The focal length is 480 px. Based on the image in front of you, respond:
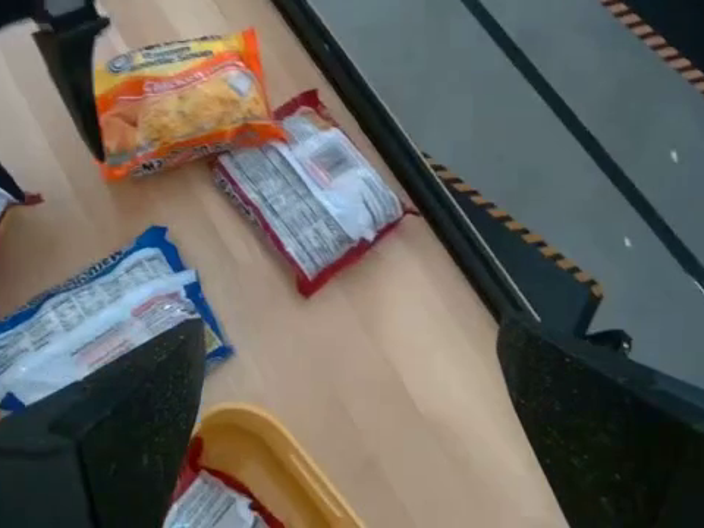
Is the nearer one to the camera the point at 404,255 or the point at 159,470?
the point at 159,470

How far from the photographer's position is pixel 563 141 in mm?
1687

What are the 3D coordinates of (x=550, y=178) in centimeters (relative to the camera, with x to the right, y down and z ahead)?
(63.8, -27.9, 161.7)

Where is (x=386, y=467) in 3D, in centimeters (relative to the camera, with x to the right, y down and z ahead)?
(2.4, 14.6, 34.7)

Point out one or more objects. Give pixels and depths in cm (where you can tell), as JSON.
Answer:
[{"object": "orange packet", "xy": [182, 103], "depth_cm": 34.3}, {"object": "yellow bin", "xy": [264, 446]}, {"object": "red packet", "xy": [307, 192], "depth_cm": 35.9}, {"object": "blue packet", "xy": [94, 314], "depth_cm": 29.1}]

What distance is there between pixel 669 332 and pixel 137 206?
1652 mm

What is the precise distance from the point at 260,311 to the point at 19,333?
0.160 m

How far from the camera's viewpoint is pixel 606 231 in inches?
63.24

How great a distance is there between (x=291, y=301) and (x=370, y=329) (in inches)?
2.58

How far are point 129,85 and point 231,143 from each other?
8.8 centimetres

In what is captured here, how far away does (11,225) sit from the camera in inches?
12.83

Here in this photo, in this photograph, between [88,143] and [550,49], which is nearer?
[88,143]

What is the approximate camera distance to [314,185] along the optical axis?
35.7 cm

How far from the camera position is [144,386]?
0.246 ft

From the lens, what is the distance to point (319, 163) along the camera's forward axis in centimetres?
36.9

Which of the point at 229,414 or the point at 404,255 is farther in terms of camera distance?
the point at 404,255

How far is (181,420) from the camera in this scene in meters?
0.090

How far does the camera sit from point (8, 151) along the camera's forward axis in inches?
13.49
